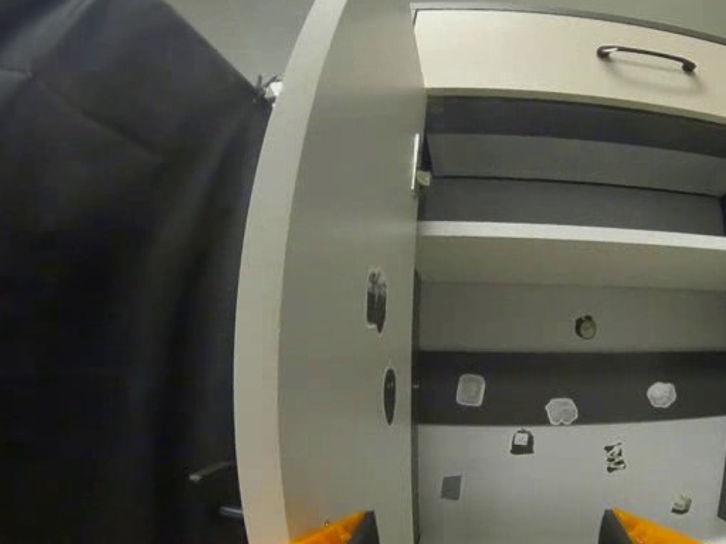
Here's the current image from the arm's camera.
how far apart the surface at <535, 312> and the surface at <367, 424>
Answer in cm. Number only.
45.8

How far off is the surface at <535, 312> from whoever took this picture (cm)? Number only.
59.5

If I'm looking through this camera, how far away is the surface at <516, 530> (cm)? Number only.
53.4

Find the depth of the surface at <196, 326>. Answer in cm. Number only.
75.5

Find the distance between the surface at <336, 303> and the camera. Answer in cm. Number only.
17.1

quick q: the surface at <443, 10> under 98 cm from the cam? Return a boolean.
true

